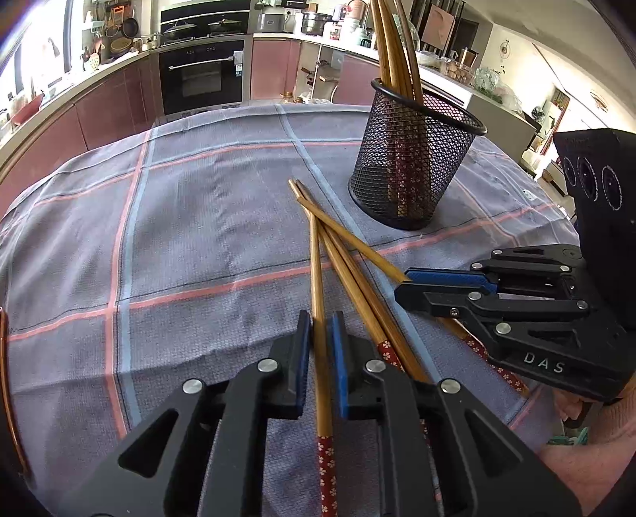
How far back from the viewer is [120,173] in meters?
0.181

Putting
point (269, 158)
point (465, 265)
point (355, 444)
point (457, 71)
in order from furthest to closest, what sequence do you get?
point (457, 71), point (269, 158), point (465, 265), point (355, 444)

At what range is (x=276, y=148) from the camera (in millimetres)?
230

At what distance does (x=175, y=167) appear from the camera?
0.630 feet

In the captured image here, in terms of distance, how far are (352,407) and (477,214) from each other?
0.241 metres

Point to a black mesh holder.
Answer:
(413,167)

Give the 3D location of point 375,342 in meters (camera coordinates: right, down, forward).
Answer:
(0.030, 0.047, 0.127)

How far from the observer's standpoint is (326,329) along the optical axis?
0.420 feet

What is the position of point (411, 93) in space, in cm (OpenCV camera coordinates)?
(7.4, -13.2, 15.5)

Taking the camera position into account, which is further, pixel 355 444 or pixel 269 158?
pixel 269 158

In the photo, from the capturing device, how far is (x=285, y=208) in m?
0.180

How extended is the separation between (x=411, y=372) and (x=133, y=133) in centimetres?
192.3

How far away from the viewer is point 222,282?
0.444 ft

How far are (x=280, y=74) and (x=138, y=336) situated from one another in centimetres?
246.8

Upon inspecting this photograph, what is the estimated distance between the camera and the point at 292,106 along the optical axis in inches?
11.11

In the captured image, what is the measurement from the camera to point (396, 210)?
17.9 cm

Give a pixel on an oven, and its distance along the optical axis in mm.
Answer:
[203,76], 1532 mm

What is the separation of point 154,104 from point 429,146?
2429 millimetres

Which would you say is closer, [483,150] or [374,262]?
[374,262]
